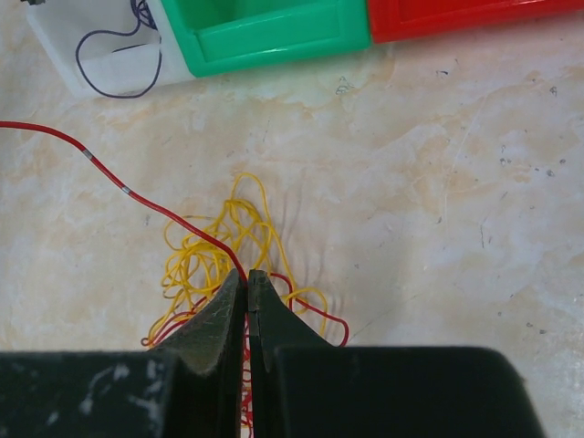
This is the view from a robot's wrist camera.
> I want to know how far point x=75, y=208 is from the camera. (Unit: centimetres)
~33.3 centimetres
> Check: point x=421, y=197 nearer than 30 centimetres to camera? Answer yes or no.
Yes
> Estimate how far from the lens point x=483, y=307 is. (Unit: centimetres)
~20.2 centimetres
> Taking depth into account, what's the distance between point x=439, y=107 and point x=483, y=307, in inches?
~4.3 inches
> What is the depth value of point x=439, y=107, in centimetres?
~22.8 centimetres
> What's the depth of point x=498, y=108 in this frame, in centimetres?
~21.6 centimetres
